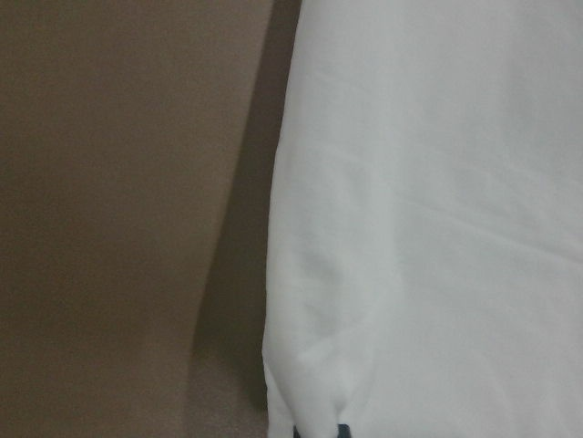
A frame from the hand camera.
Q1. I need to know which of the surface at 105,406 and the surface at 545,62 is farther from the camera. Tell me briefly.
A1. The farther one is the surface at 545,62.

Q2. what is distance of the surface at 183,361 to the camera
Tell me briefly.
A2. Depth: 163 millimeters.

Q3. what is distance of the surface at 305,62 to the camera
Tell me briefly.
A3. It's roughly 173 millimeters from the lens.

Q4. What's the length of the vector from the surface at 105,406 to the surface at 356,309? Tell me briefly.
A4. The distance is about 102 millimeters.

